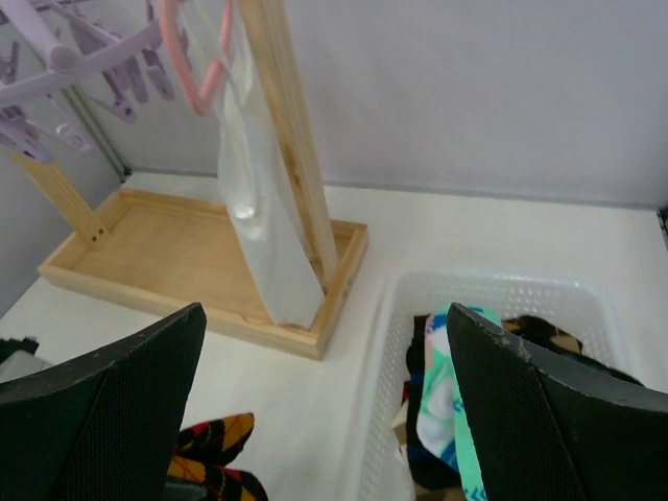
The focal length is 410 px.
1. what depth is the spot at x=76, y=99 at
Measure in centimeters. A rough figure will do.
90cm.
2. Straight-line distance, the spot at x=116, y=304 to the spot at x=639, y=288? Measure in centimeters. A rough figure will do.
85cm.
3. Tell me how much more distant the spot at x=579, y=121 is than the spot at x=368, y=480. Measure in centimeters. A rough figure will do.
23cm.
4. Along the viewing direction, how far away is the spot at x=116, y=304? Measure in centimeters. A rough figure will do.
72cm.
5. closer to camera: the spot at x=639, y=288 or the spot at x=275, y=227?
The spot at x=275, y=227.
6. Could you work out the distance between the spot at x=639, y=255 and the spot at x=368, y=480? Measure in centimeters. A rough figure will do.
54cm.
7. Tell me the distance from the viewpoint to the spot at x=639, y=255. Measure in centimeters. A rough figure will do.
63cm.
